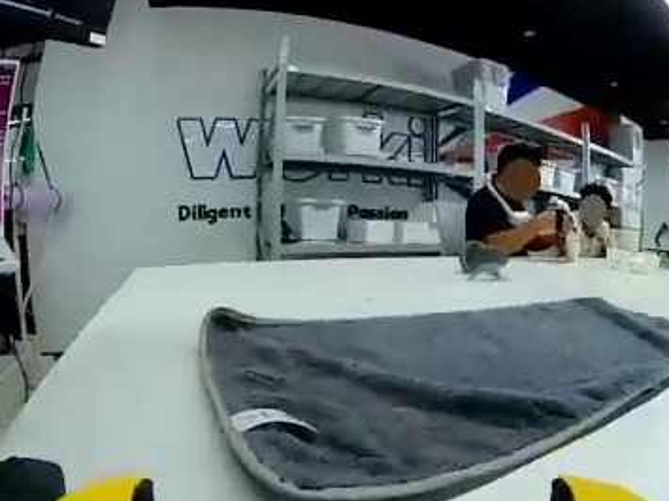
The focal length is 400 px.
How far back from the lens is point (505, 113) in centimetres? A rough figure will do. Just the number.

288

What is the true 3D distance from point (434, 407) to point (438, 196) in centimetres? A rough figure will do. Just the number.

328

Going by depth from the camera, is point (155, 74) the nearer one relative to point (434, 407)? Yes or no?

No.

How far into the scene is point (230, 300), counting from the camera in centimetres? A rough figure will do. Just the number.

67

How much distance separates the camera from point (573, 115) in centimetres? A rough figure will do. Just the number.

417

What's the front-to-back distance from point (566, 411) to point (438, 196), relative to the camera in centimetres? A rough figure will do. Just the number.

315

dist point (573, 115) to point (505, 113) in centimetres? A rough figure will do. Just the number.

216

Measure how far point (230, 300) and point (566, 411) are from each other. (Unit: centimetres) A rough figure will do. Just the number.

56

